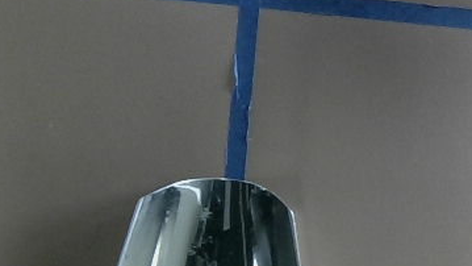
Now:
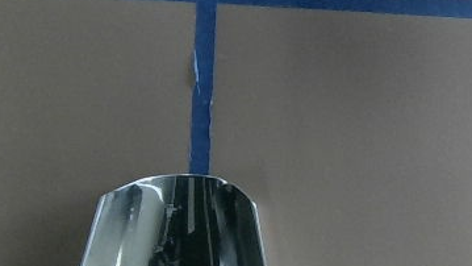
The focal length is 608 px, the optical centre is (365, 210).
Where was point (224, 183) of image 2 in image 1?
[261, 188]
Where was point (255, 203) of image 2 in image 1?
[291, 210]
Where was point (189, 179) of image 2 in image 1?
[226, 183]
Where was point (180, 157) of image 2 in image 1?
[216, 161]
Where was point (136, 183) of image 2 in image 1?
[174, 185]
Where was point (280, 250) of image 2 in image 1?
[312, 258]
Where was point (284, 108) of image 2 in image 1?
[322, 116]
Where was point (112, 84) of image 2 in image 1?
[151, 85]
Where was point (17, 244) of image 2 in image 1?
[49, 241]
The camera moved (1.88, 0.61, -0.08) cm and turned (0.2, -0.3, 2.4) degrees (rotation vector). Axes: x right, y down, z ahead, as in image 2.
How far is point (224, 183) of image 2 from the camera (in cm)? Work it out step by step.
Match in image 1: (261, 188)
Lens distortion: small
Corrected for the turn = (261, 188) rotated by (-0.2, 0.3, -2.4) degrees = (263, 194)
Disparity in x = 263 − 224 = 39 px
Pixels from centre = 263 − 365 = -102 px
Depth = (focal length × move right − pixels from centre × move ahead) ÷ disparity = (608 × 1.88 − (-102) × (-0.08)) ÷ 39 = (1143.04 − 8.16) ÷ 39 = 1134.88 ÷ 39 = 29.1 cm
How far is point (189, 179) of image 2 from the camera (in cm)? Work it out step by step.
Match in image 1: (226, 183)
Lens distortion: small
Corrected for the turn = (226, 183) rotated by (-0.2, 0.3, -2.4) degrees = (228, 191)
Disparity in x = 228 − 189 = 39 px
Pixels from centre = 228 − 365 = -137 px
Depth = (focal length × move right − pixels from centre × move ahead) ÷ disparity = (608 × 1.88 − (-137) × (-0.08)) ÷ 39 = (1143.04 − 10.96) ÷ 39 = 1132.08 ÷ 39 = 29.0 cm
